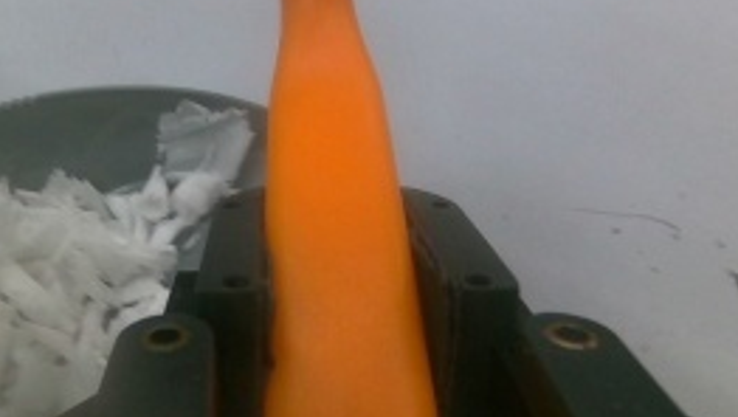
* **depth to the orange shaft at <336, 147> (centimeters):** 11.2
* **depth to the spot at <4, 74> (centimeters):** 23.0
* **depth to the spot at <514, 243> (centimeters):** 17.9
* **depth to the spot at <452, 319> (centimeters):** 8.0
